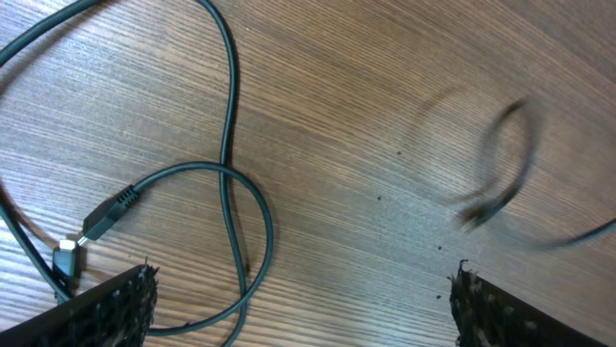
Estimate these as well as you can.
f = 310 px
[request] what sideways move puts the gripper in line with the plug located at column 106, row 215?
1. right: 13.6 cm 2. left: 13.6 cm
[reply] 2.
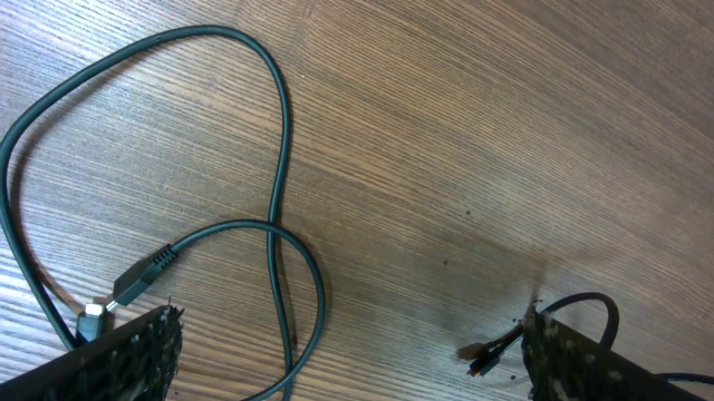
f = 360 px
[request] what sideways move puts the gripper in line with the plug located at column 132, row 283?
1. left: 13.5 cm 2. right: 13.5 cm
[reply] 1.
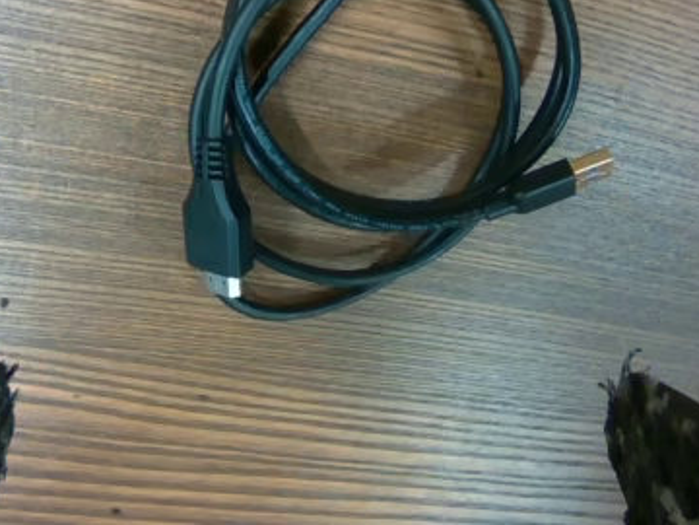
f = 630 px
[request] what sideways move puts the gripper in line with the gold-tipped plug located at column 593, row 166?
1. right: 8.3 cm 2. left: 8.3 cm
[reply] 1.
